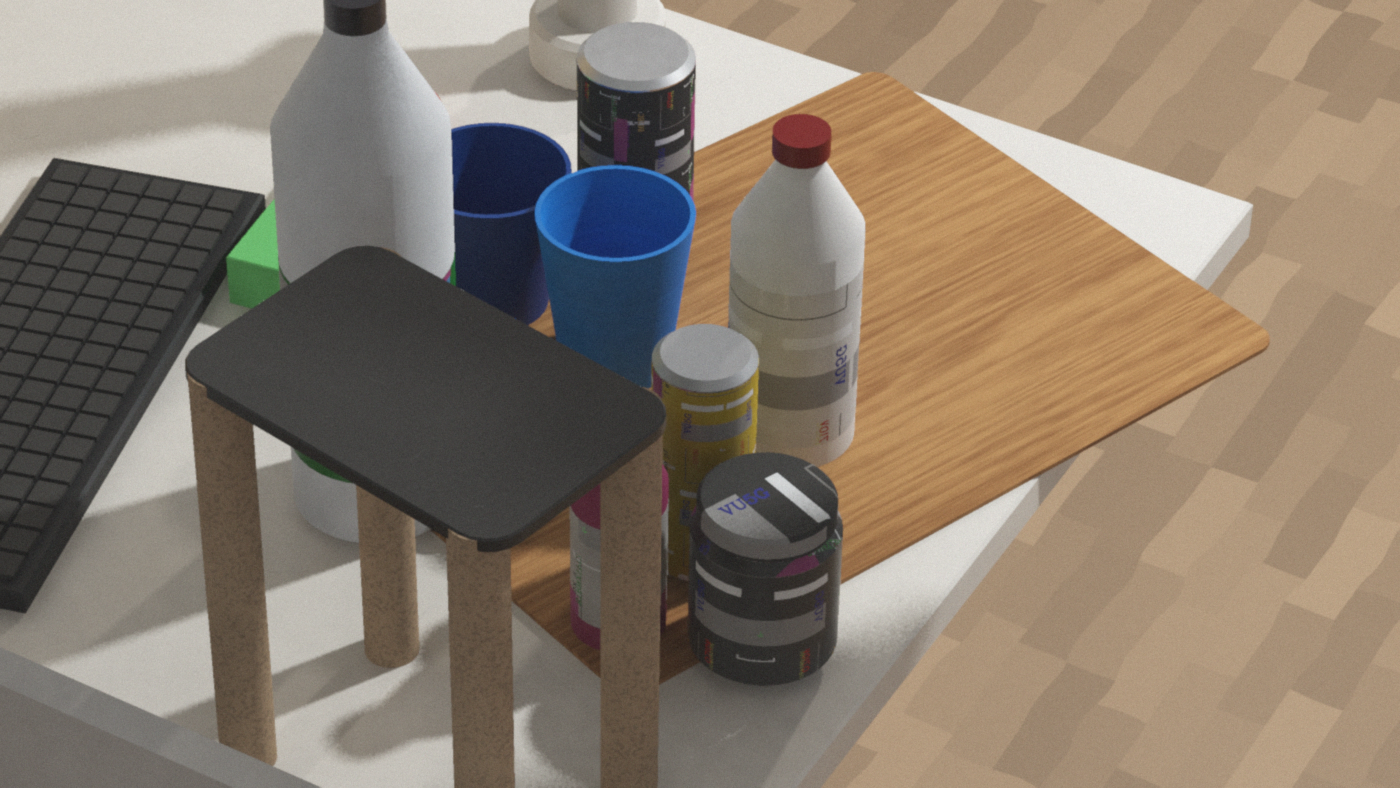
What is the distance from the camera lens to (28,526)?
1.983 metres

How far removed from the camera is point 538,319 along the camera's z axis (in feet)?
7.039

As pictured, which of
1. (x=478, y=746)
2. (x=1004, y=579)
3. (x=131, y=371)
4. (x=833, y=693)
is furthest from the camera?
(x=1004, y=579)

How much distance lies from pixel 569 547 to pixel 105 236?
1.186 ft

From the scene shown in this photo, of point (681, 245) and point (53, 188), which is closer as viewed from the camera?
point (681, 245)

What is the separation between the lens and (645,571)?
175.8cm

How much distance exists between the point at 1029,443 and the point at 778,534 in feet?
0.834

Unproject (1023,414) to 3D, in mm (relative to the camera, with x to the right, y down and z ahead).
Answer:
(175, 11, 2088)

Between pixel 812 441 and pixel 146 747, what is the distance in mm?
456

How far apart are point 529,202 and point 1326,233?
1459mm

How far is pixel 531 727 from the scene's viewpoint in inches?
74.76

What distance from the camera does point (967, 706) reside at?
117.12 inches

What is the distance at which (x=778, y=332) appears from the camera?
1.992 m

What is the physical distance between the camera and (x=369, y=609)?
1910mm

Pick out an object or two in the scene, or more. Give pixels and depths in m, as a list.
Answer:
- jar (764, 569): 1.867 m
- cup (615, 262): 2.021 m

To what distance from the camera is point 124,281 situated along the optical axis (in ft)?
7.047

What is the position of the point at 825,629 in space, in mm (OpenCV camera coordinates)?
(62, 116, 1909)

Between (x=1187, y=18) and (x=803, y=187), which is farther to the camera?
(x=1187, y=18)
